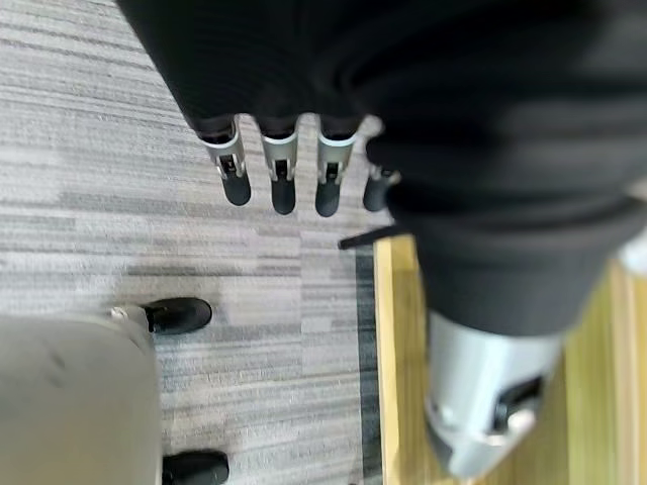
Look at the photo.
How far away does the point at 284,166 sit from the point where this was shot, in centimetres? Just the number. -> 14.6
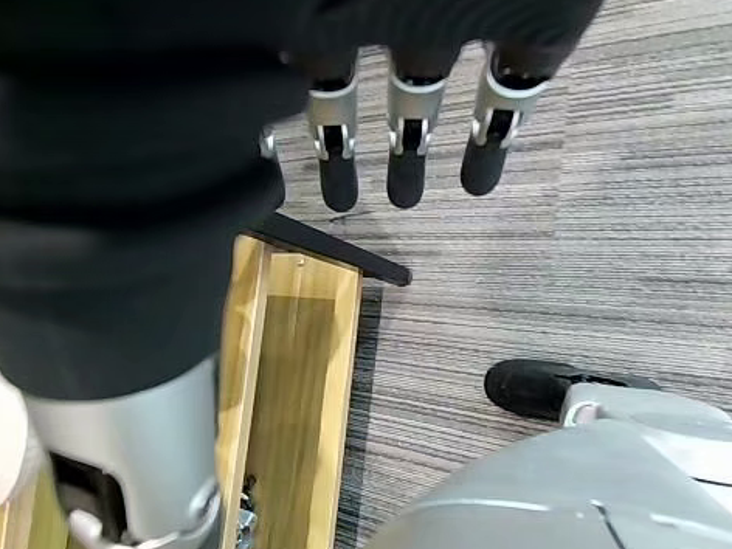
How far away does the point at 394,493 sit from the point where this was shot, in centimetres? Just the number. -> 62.5
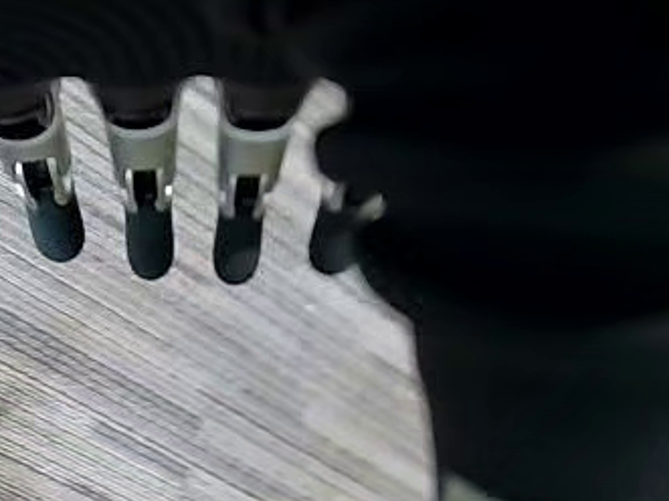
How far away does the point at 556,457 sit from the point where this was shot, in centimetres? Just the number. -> 5.1
